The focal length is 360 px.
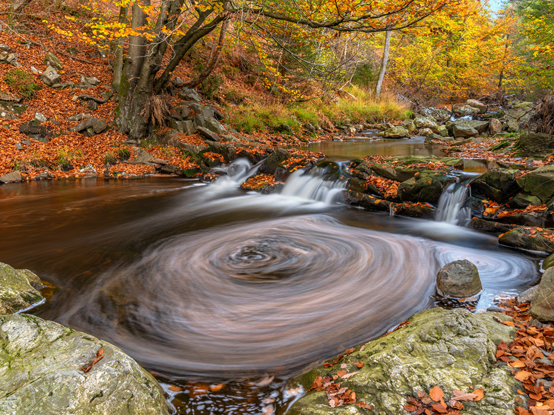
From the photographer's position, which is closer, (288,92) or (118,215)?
(118,215)

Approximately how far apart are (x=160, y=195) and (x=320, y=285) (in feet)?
21.0

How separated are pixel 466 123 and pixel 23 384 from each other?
20832 millimetres

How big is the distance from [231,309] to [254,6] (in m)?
7.01

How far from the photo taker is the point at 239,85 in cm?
1748

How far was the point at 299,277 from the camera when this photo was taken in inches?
209

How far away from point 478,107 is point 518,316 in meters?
25.5

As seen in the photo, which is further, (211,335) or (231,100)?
(231,100)

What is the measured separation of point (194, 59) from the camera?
16681mm

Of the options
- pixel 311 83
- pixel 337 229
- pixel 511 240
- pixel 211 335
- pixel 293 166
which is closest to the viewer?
pixel 211 335

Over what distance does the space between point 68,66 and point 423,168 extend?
13.6 metres

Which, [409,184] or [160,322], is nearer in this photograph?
[160,322]

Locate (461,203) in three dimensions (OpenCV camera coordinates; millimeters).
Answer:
(4016, -93, 7545)

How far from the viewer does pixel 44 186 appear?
1007cm

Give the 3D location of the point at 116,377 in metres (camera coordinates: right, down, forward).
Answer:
(-1.07, 1.14, 2.44)

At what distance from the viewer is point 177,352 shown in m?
3.64

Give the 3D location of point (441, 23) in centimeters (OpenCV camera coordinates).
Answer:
(1044, -1163, 2199)

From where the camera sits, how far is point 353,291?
4837 mm

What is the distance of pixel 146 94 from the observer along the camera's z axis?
1232 cm

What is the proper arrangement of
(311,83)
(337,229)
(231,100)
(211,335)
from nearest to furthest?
1. (211,335)
2. (337,229)
3. (231,100)
4. (311,83)

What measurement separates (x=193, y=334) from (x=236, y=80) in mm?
15891

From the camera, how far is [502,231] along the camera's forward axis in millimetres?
6710

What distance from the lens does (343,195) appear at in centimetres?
932
